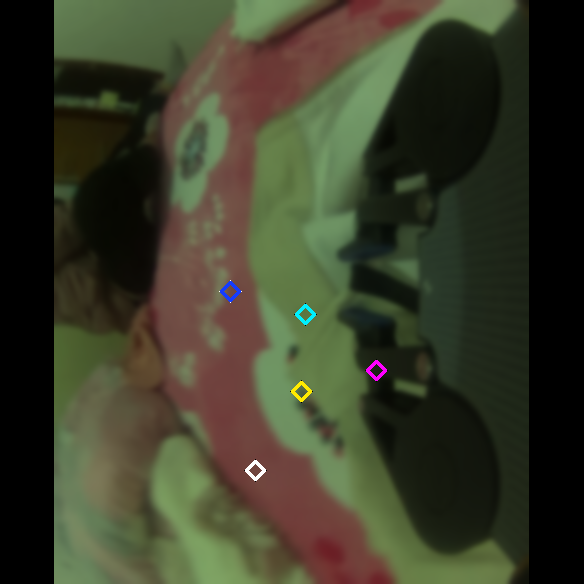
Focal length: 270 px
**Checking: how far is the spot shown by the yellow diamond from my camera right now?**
About 9.6 in.

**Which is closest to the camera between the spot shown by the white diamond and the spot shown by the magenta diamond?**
The spot shown by the magenta diamond.

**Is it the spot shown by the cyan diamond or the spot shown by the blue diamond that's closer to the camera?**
The spot shown by the cyan diamond.

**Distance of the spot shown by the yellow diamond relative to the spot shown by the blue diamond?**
About 5.9 in.

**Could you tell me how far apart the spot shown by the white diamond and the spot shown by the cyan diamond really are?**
About 11.0 in.

